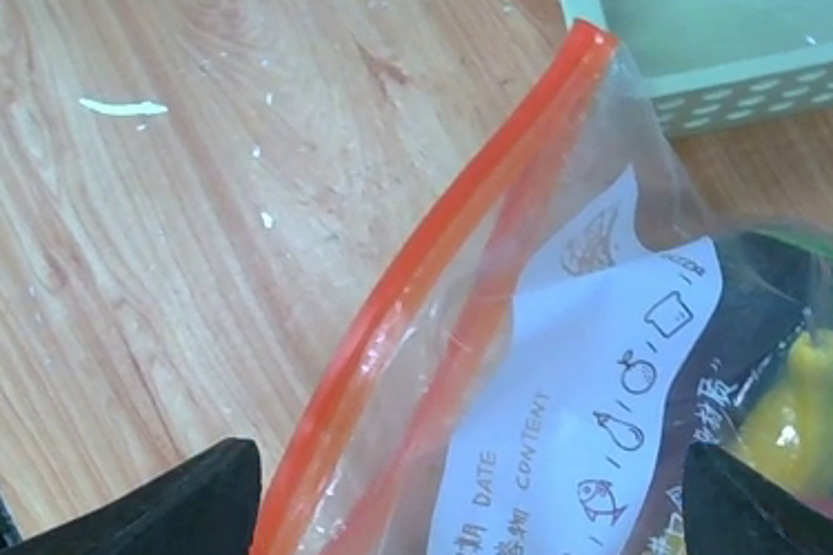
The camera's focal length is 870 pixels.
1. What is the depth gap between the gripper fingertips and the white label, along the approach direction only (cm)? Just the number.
3.5
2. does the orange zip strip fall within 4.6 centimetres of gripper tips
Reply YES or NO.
NO
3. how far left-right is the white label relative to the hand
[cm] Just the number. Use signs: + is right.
+1.8
